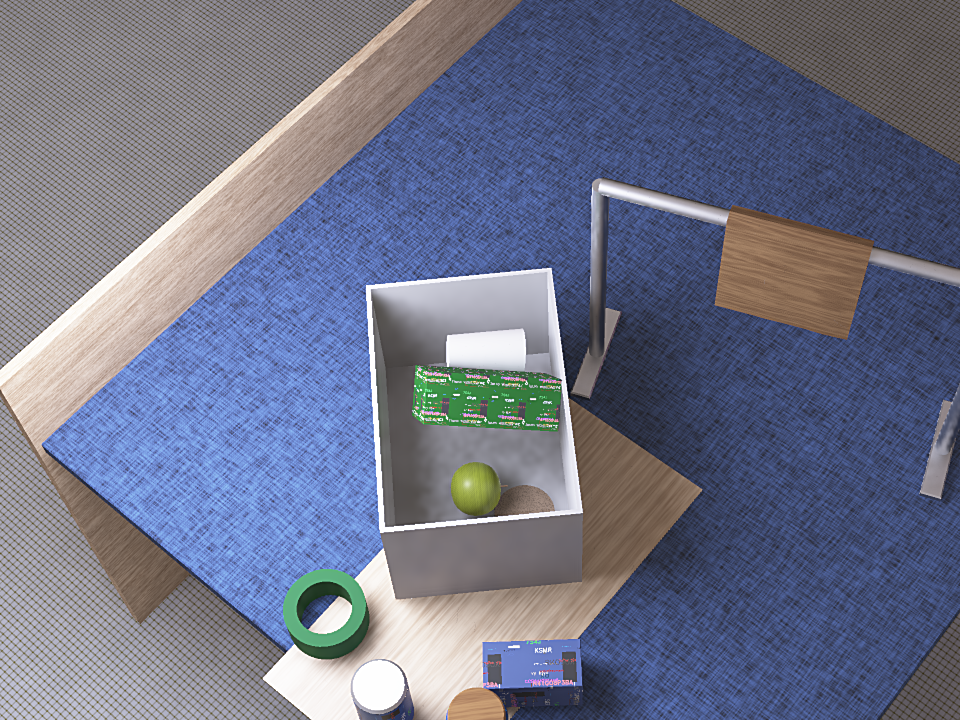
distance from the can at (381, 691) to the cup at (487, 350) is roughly 1.6 ft
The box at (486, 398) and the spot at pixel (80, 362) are 2.1 ft apart.
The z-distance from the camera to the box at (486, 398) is 7.1 ft.
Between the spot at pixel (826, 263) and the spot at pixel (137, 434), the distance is 3.4 ft.
